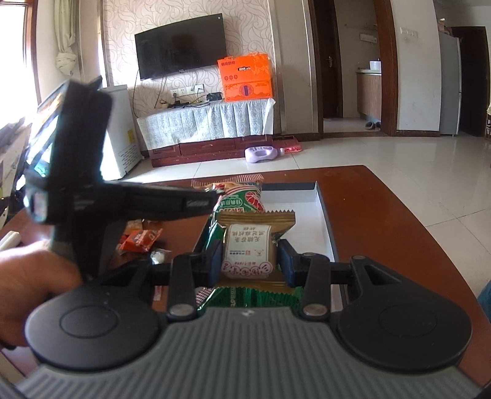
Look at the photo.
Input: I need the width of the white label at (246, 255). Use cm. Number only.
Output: 2.3
